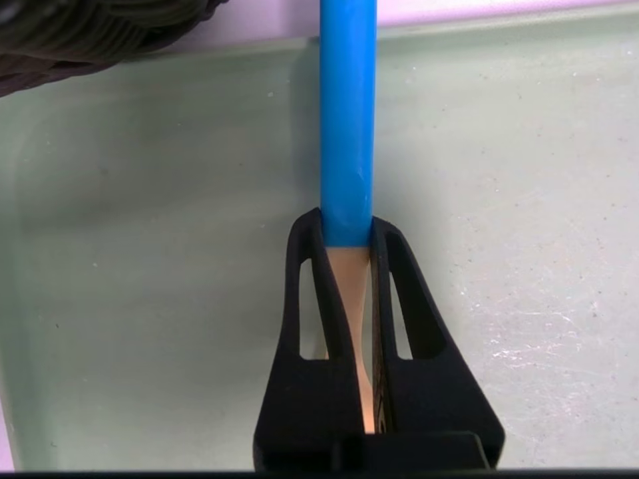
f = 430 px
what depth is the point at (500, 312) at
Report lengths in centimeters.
13.7 cm.

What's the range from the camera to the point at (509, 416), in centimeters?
14.1 cm.

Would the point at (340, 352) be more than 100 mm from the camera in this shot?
No.

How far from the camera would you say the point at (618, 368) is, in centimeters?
13.8 cm.

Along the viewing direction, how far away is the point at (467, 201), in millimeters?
133 mm.

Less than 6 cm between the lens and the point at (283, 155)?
No.

